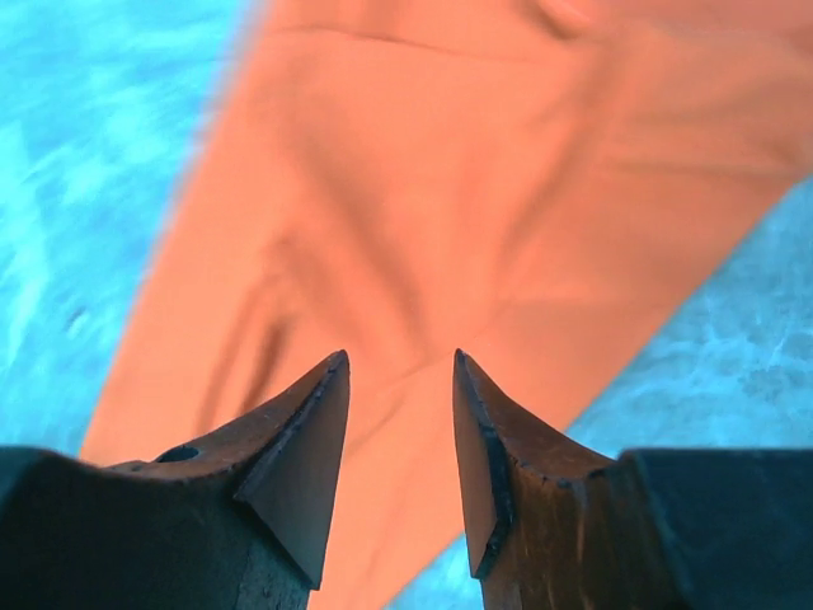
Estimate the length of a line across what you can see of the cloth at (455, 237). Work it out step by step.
True span ≈ 23.4 cm
Opposite edges: (249, 42), (609, 382)
Span in the image = √((609 − 249)² + (382 − 42)²) = 495 px
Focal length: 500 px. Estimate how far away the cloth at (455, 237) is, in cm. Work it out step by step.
Distance = focal length × true span / span in the image = 500 × 23.4 / 495 = 23.6 cm
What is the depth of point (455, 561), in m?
0.271
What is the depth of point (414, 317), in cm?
24.6
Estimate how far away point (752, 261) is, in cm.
19.7
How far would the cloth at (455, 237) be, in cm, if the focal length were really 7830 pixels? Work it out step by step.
Distance = focal length × true span / span in the image = 7830 × 23.4 / 495 = 370.1 cm
